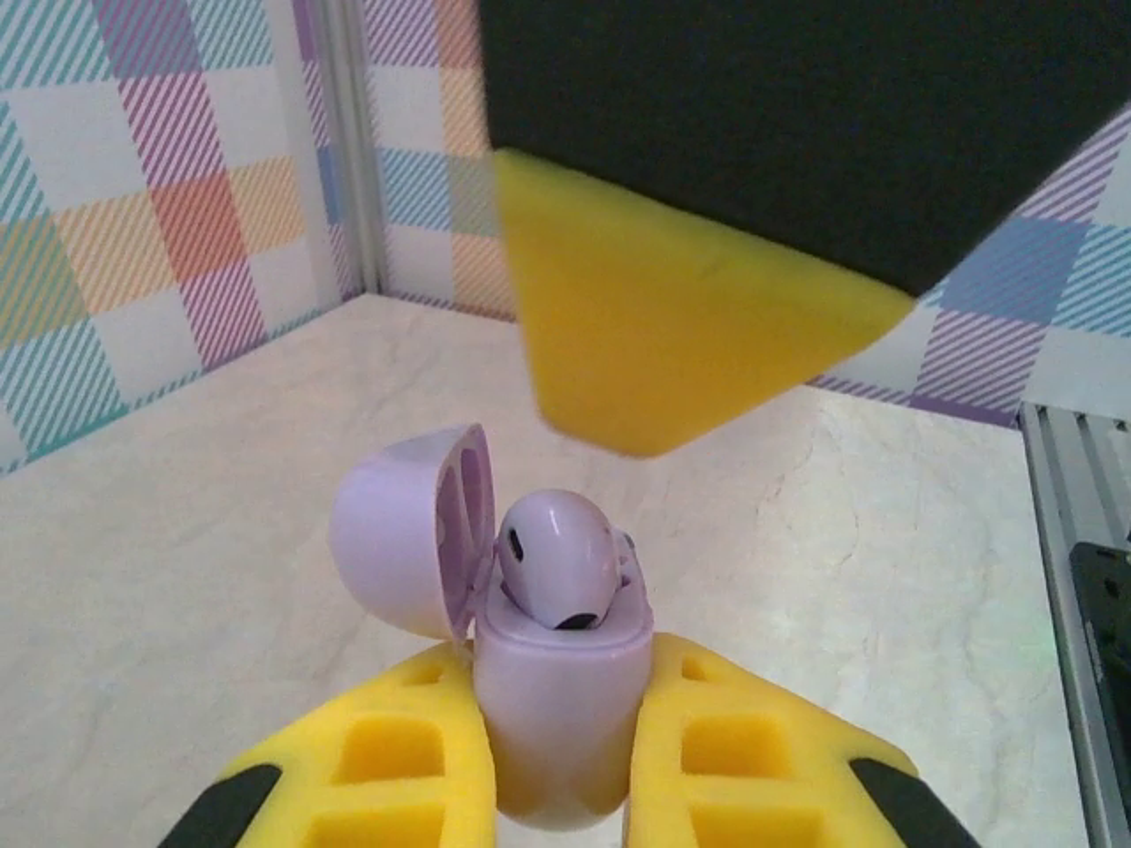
The real-world distance between the pale purple charging case at column 559, row 693 and the white earbud at column 555, row 537 is approximately 0.6 inches.
A gripper closing on the white earbud needs an opening of about 0.5 inches.
The depth at the white earbud is 2.9 inches.
Relative to the camera, the pale purple charging case sits at a depth of 2.7 inches.
